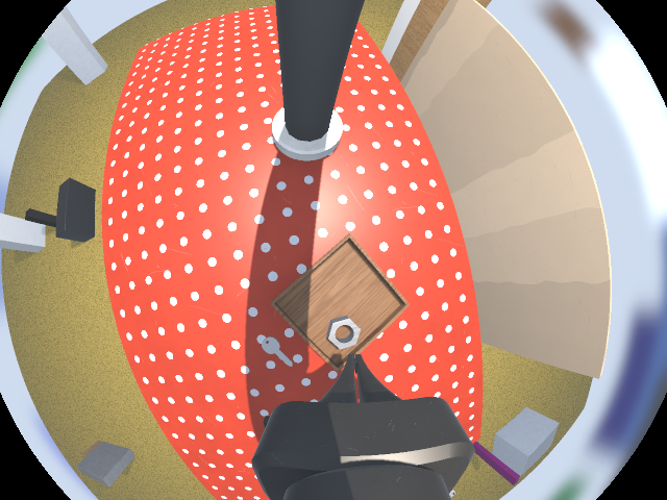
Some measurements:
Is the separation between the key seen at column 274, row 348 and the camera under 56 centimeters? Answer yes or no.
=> yes
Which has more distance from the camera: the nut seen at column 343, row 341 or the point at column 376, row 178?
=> the point at column 376, row 178
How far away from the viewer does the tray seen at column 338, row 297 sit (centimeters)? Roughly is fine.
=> 25 centimeters
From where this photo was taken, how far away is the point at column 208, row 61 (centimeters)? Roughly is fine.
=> 26 centimeters
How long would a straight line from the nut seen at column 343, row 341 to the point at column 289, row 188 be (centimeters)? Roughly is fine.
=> 19 centimeters
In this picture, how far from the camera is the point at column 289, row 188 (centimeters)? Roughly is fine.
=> 26 centimeters
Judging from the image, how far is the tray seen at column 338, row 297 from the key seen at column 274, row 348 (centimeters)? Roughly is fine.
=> 10 centimeters
